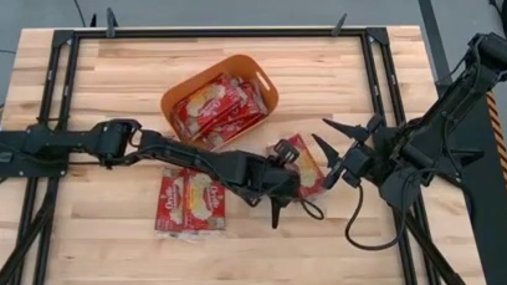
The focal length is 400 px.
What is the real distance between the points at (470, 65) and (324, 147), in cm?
31.5
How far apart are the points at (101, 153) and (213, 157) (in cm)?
21.3
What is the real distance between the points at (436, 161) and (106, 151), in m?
0.62
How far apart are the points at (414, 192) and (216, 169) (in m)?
0.35
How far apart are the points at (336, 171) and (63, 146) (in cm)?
57.3
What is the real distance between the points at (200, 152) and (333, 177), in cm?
27.4
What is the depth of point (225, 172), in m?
0.77
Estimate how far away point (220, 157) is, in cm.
78.1
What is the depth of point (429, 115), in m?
0.87
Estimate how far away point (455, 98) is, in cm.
73.0
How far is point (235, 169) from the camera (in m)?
0.78
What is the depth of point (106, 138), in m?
0.76
